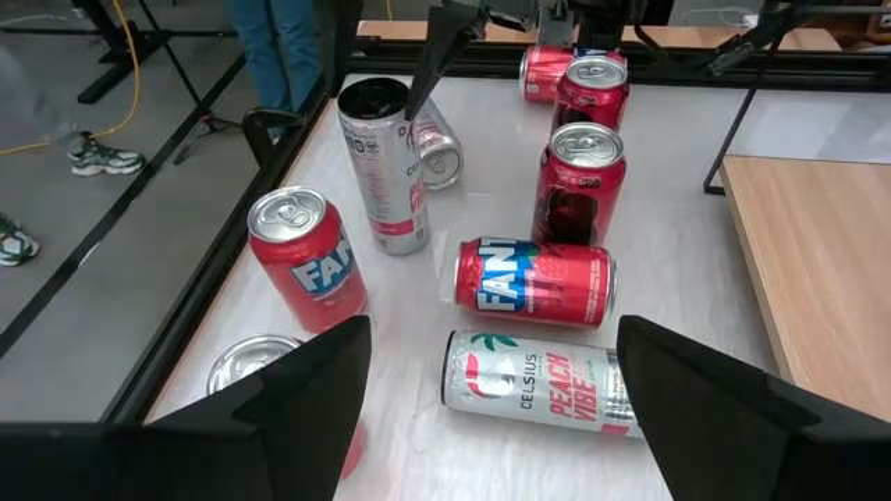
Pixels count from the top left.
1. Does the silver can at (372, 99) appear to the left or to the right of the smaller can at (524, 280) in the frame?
left
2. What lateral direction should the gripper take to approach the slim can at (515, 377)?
right
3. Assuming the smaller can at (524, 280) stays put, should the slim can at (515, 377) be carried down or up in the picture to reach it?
up
